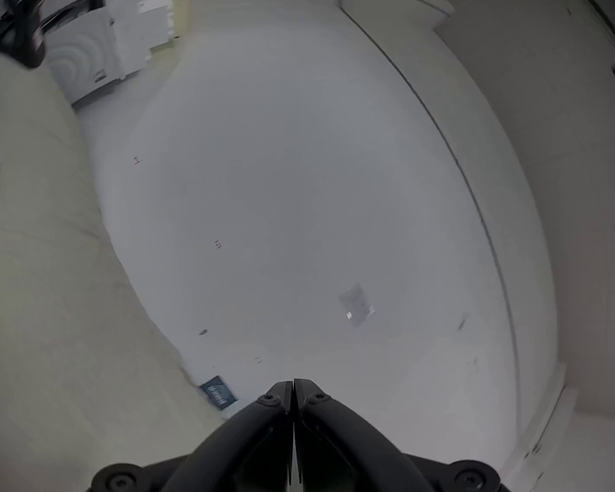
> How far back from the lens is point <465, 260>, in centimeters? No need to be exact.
174 cm
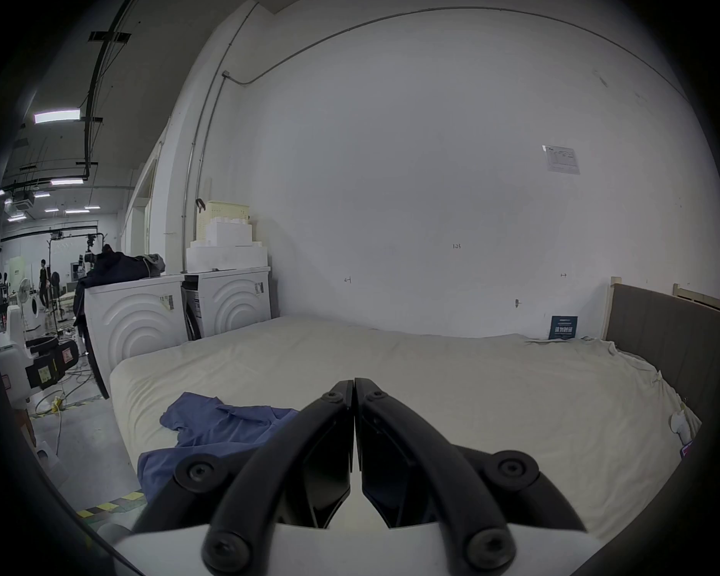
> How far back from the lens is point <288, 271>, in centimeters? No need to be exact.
158 cm
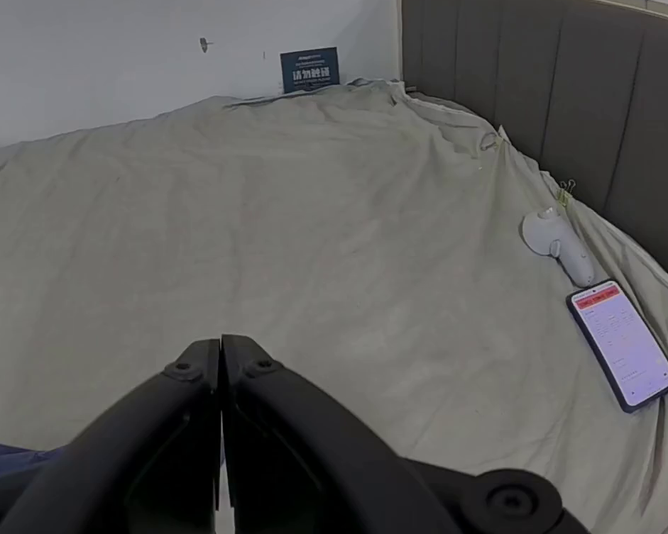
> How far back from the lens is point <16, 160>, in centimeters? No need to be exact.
79 cm
